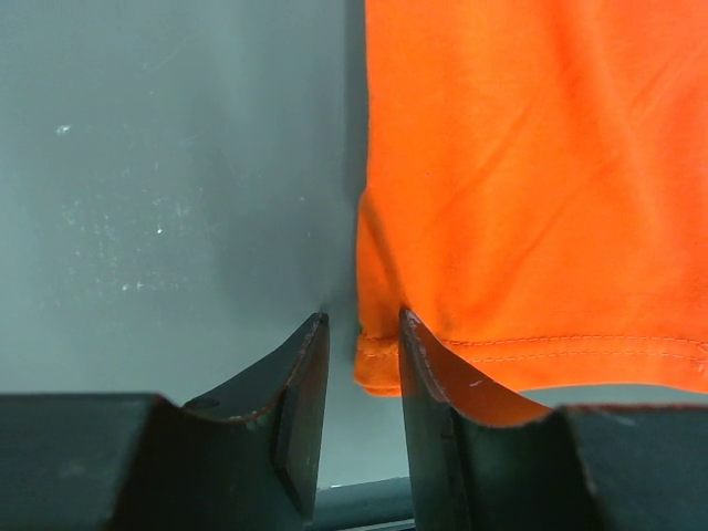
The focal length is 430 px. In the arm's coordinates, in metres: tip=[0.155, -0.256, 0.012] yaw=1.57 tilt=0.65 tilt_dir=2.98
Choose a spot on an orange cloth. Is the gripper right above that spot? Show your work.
Orange cloth: at (534, 207)
Going straight down, the gripper lands at: (362, 321)
Offset right in the picture ≈ 0.057 m
Offset up in the picture ≈ 0.039 m
Picture right, in the arm's axes = (cos(yaw), sin(yaw)) = (cos(1.57), sin(1.57)) = (0.001, 1.000)
Picture up, in the arm's axes = (-sin(yaw), cos(yaw)) = (-1.000, 0.001)
Move = offset right · picture right + offset up · picture up = 0.057 · (0.001, 1.000) + 0.039 · (-1.000, 0.001) = (-0.039, 0.057) m
Goal = tip + move = (0.155, -0.256) + (-0.039, 0.057) = (0.116, -0.199) m
Distance to move = √((-0.039)² + 0.057²) = 0.069 m
Lined up (within 0.02 m)? 0.069 ≥ 0.02, so no
